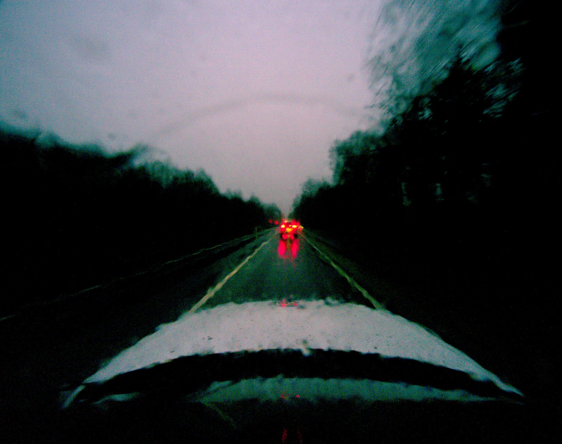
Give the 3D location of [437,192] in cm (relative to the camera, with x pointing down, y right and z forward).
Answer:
(-178, 961, 1322)

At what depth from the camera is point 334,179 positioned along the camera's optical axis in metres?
34.1

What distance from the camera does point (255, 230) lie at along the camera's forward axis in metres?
38.4

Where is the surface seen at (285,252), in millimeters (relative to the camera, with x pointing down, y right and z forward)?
(2956, 24, 19905)

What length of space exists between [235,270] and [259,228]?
3216 cm

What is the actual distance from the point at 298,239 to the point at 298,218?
193cm

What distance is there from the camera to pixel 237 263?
746 centimetres

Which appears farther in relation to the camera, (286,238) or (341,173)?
(341,173)

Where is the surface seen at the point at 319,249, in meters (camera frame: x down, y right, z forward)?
(1.54, 1.91, 11.50)

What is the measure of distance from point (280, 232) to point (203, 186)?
2690 centimetres

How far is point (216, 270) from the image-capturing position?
6533 mm

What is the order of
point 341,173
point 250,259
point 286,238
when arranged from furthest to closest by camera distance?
point 341,173
point 286,238
point 250,259

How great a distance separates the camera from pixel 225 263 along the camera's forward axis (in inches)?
304

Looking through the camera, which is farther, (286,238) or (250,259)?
(286,238)

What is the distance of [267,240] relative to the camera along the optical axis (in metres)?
17.0

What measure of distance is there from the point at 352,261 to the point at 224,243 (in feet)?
36.7

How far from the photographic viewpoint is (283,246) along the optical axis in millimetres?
19938

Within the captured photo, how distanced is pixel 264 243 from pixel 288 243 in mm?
5319

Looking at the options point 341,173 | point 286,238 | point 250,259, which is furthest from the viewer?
point 341,173

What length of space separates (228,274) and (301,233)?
46.6 feet

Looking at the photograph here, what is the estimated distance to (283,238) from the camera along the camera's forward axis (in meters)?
20.0

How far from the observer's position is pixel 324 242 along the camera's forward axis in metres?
16.1
